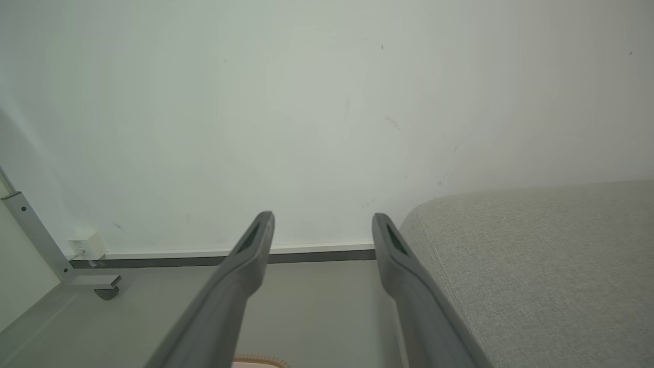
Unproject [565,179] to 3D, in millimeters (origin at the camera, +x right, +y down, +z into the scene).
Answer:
(648, -65, 640)

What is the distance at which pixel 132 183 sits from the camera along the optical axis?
0.747 m

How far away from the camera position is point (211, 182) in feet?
2.380

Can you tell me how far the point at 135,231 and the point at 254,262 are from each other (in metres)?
0.984

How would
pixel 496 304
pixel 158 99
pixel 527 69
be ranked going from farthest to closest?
1. pixel 158 99
2. pixel 527 69
3. pixel 496 304

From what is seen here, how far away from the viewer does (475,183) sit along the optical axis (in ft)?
2.193

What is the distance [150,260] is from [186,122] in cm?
54.6

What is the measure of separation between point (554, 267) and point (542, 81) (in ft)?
1.690

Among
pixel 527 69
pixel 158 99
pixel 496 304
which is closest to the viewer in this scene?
pixel 496 304

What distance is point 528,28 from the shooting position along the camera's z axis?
49.4 centimetres

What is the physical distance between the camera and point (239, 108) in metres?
0.621

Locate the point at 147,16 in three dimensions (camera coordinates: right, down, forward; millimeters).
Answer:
(-403, -425, 534)

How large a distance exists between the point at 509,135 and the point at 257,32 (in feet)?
2.118

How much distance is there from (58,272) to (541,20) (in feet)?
4.720

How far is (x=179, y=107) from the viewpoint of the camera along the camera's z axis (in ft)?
2.063

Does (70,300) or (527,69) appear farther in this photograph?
(70,300)

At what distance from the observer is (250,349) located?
1.933ft

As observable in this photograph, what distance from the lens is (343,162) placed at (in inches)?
26.29

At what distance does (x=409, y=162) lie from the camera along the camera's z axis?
2.148ft

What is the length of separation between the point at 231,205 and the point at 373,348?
55.0 centimetres

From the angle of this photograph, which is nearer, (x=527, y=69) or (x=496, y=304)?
(x=496, y=304)

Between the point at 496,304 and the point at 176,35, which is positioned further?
the point at 176,35

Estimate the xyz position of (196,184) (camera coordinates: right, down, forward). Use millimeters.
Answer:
(-383, -58, 732)
